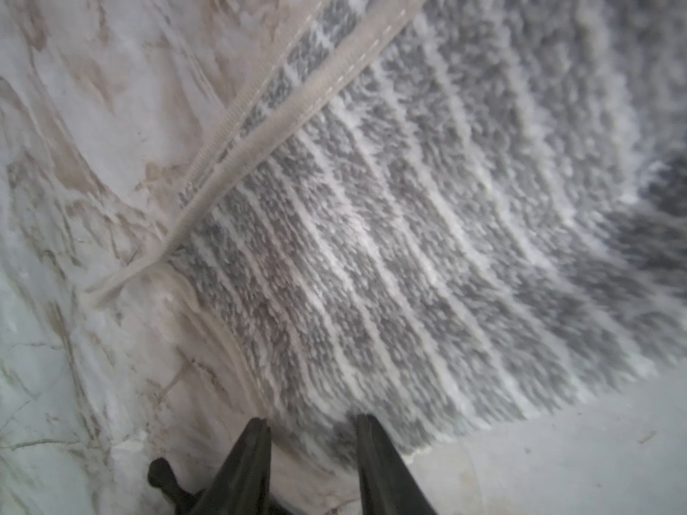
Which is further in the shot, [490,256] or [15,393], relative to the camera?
[15,393]

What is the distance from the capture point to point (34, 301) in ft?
0.44

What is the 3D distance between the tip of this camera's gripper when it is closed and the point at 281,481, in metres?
0.06

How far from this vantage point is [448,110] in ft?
0.24

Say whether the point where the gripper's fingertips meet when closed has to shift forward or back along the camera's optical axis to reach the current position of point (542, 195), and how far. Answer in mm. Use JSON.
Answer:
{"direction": "back", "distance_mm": 22}

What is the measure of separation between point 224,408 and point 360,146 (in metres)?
0.12

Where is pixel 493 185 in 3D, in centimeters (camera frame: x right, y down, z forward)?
(3.5, -1.6, 7.3)

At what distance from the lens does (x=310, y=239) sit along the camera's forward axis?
3.74 inches

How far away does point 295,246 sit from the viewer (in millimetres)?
98

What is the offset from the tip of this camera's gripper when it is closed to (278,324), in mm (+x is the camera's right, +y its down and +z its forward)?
(-16, -29, 17)

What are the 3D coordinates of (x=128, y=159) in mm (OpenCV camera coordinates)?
(-88, -37, 111)

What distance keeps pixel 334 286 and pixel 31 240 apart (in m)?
0.15

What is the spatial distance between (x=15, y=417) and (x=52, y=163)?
0.15 metres

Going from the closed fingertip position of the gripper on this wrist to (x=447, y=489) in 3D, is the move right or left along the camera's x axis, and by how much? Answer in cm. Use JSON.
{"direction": "right", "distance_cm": 4.9}

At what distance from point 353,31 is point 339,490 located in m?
0.15

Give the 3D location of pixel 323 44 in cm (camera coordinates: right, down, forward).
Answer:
(-0.6, -5.2, 7.7)

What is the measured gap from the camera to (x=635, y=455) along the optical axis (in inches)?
3.93

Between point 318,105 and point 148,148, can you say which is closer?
point 318,105

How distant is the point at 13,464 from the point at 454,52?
30.6 centimetres

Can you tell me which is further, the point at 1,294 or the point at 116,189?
the point at 1,294

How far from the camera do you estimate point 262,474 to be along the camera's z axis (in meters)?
0.08

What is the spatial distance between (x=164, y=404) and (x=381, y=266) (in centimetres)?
12.4

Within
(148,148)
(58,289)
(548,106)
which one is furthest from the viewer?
(58,289)

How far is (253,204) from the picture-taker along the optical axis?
0.10 m

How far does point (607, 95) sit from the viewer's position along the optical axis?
0.06 m

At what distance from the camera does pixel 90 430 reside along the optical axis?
0.470ft

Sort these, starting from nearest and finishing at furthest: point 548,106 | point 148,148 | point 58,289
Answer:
point 548,106 → point 148,148 → point 58,289
